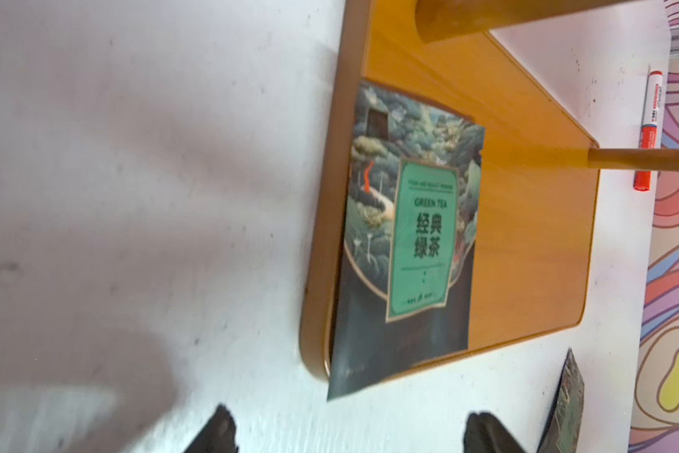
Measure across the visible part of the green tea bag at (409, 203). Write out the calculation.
Real size: about 9.1 cm
Edge pixels: (397, 374), (417, 99)
Size in pixels = sqrt((417 - 397)^2 + (374 - 99)^2) = 276 px
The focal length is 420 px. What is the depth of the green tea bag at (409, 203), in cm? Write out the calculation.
Distance from the camera = focal length * real size / size in pixels = 420 * 9.1 / 276 = 13.8 cm
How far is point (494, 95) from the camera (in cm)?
19.5
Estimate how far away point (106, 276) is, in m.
0.088
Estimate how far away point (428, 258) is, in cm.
15.2
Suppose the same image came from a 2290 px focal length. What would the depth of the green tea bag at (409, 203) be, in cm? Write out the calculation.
Distance from the camera = focal length * real size / size in pixels = 2290 * 9.1 / 276 = 75.5 cm
